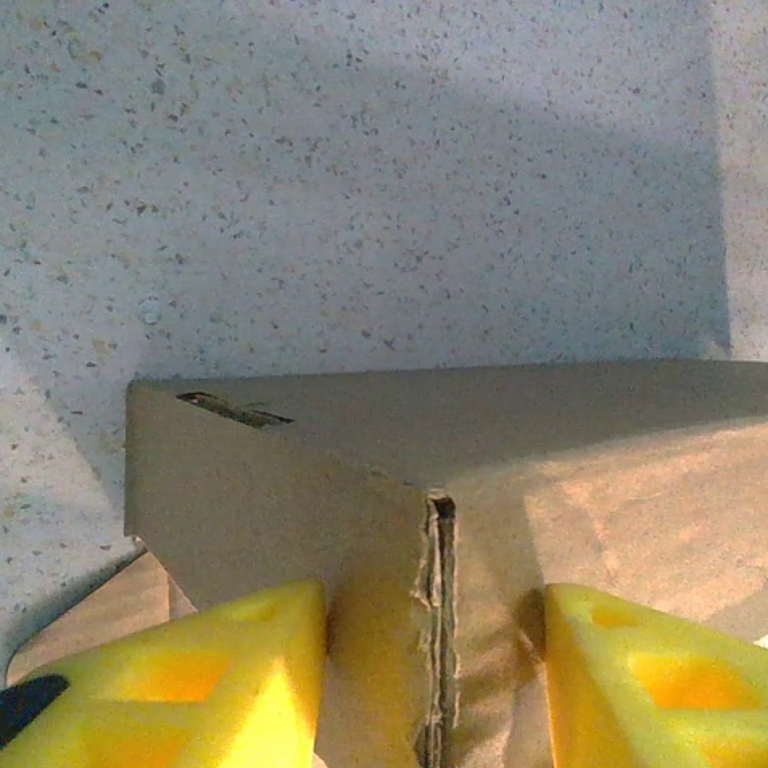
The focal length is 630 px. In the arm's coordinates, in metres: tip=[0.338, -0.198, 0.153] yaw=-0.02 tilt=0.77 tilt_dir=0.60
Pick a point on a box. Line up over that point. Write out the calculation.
Box: at (720, 495)
Spot straight below the gripper: (430, 615)
Error right in the image: about 0.064 m
Error up in the image: about 0.011 m
Image right, in the arm's axes = (cos(yaw), sin(yaw)) = (cos(-0.02), sin(-0.02)) = (1.000, -0.020)
Image up, in the arm's axes = (-sin(yaw), cos(yaw)) = (0.020, 1.000)
Move = error right * image right + error up * image up = 0.064 * (1.000, -0.020) + 0.011 * (0.020, 1.000) = (0.064, 0.010) m
New position = tip + move = (0.338, -0.198) + (0.064, 0.010) = (0.402, -0.188) m
Distance to move = sqrt(0.064^2 + 0.010^2) = 0.065 m
Lined up before the move (within 0.02 m)? 0.065 >= 0.02, so no
